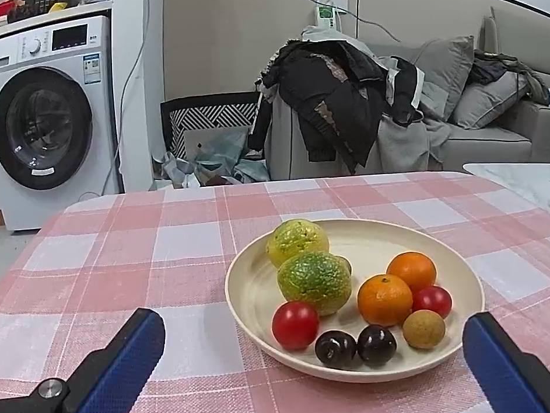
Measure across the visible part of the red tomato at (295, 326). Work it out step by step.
Actual size: about 3.4 cm
Endpoints: (272, 326), (318, 326)
Size in pixels = 318 - 272 = 46 px
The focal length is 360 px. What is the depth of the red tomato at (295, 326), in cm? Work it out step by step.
Distance from the camera = focal length * actual size / size in pixels = 360 * 3.4 / 46 = 26.6 cm
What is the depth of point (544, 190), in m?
0.927
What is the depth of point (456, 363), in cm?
24.8
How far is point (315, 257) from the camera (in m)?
0.282
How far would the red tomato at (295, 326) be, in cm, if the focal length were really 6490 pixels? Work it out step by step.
Distance from the camera = focal length * actual size / size in pixels = 6490 * 3.4 / 46 = 479.7 cm
